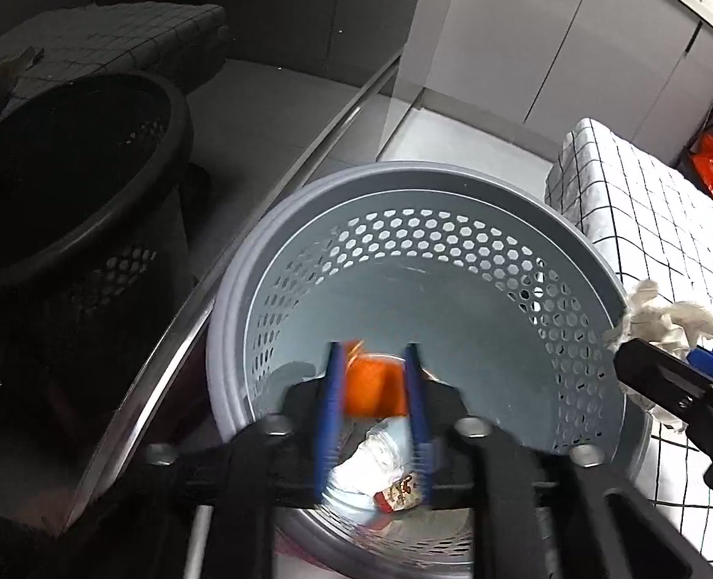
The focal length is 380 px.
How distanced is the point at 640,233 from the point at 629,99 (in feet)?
2.92

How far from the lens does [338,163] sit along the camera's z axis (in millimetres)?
513

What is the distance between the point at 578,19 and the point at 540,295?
3.185 feet

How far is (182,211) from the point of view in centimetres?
23.0

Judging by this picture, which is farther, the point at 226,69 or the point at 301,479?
the point at 226,69

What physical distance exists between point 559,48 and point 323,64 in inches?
36.25

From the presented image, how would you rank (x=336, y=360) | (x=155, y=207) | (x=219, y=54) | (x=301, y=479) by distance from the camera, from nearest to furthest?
(x=301, y=479)
(x=336, y=360)
(x=219, y=54)
(x=155, y=207)

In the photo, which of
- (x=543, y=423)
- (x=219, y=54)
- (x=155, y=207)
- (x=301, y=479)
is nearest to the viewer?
(x=301, y=479)

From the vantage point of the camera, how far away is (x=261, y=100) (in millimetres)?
243

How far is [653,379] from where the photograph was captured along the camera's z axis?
105 millimetres

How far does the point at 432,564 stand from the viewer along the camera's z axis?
13.0 centimetres

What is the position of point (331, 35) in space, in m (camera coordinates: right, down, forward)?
(-0.025, -0.228, 0.284)

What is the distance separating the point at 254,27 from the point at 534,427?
0.35 meters

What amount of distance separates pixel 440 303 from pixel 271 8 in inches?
10.70

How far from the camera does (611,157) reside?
37.7 centimetres

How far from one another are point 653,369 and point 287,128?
311 mm

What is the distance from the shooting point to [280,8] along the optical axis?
192mm

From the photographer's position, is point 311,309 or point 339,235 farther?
point 311,309

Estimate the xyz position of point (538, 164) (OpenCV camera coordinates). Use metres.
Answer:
(0.603, -0.407, 1.097)

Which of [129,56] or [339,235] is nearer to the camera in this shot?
[129,56]

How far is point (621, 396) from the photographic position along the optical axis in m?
0.19

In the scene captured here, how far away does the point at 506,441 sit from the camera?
0.07 metres

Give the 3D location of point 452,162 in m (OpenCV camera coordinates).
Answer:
(0.276, -0.362, 1.011)
